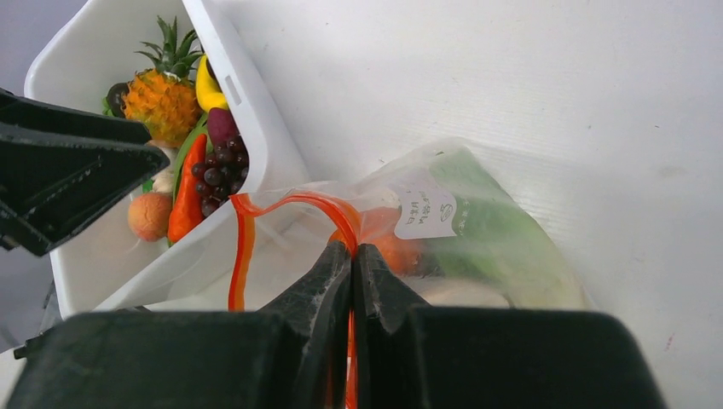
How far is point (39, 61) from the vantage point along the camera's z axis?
0.529 metres

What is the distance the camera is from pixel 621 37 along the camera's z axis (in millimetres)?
349

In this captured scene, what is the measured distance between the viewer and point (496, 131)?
0.384 m

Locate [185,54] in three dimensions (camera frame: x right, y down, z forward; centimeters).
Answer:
(-26.6, -22.9, 56.1)

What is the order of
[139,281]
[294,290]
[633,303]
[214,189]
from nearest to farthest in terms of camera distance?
[294,290] < [633,303] < [139,281] < [214,189]

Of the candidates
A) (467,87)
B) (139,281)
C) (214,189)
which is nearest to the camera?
(139,281)

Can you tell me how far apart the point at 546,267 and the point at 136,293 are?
403 mm

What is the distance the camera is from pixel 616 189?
0.330 metres

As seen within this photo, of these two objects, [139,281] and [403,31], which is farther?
[403,31]

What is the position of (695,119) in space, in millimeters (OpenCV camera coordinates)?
(291, -72, 314)

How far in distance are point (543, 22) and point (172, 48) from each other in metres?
0.504

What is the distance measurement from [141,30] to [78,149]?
0.448 meters

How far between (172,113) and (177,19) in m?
0.162

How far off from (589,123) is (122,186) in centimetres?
39.2

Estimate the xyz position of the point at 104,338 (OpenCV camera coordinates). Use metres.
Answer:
(-0.023, 0.012, 0.032)

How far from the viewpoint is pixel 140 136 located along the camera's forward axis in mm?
280

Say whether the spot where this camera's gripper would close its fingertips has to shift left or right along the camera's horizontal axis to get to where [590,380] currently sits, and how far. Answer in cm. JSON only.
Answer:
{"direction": "right", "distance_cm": 2.2}

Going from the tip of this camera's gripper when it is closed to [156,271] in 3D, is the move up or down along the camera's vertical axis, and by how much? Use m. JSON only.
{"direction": "down", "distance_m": 0.050}

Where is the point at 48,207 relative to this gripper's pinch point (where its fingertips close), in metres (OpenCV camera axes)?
(-0.171, -0.016, 0.053)

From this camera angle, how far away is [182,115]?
0.522 m

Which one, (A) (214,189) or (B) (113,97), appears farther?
(B) (113,97)

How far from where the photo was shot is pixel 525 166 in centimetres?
36.6

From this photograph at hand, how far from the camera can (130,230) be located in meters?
0.526

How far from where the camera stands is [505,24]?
39.9 cm

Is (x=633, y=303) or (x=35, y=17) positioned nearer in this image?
(x=633, y=303)

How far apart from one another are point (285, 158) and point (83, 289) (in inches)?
11.51

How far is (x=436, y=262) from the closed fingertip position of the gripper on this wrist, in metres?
0.211
